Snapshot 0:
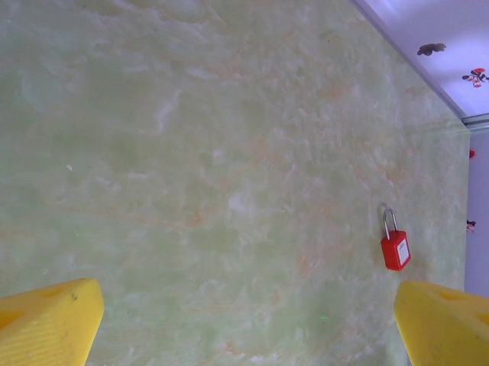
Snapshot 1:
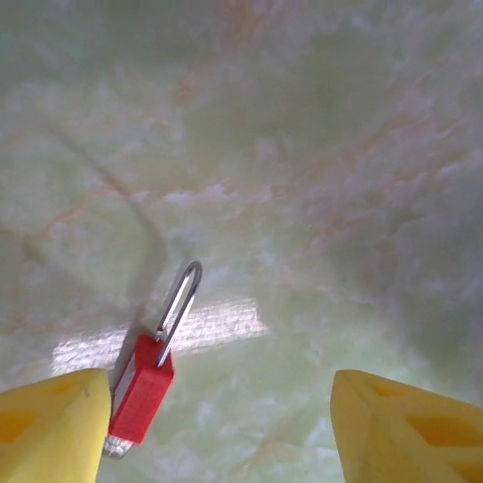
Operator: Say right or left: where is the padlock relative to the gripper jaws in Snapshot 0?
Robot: Right.
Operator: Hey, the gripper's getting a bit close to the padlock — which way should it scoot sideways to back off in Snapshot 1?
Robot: Right.
